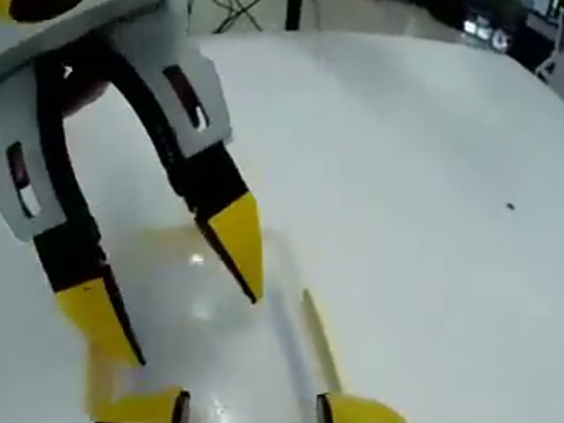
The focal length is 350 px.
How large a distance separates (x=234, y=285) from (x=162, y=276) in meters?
0.056

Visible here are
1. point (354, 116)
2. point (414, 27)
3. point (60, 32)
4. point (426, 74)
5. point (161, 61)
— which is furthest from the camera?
point (414, 27)

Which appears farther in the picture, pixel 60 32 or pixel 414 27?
pixel 414 27

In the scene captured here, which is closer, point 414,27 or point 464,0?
point 414,27

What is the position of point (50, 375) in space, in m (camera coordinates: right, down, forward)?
(-0.160, 0.113, 0.189)

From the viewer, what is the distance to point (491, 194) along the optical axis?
14.29 inches

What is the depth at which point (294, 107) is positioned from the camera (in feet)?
1.415

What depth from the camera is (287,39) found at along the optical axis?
611mm

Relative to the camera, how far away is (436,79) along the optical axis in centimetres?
56.7

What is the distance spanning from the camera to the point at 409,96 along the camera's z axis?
497 millimetres

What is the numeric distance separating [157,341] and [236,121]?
0.268 m

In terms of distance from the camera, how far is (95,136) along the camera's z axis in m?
0.368

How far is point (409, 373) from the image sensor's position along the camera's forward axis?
0.723ft

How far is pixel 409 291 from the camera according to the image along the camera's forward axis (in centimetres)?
26.6

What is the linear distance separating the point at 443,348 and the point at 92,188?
342 mm

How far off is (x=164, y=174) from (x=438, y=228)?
268mm

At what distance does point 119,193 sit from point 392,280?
0.839 feet

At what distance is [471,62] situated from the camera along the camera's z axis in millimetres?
683

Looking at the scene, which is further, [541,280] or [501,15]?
[501,15]

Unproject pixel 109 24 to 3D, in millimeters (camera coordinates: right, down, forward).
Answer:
(-57, -66, 99)

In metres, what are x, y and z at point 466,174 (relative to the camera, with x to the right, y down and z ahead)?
(0.221, -0.047, 0.382)

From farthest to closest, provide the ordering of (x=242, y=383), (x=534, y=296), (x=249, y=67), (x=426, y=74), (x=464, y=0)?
1. (x=464, y=0)
2. (x=426, y=74)
3. (x=249, y=67)
4. (x=534, y=296)
5. (x=242, y=383)

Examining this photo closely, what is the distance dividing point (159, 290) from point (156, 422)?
0.178m
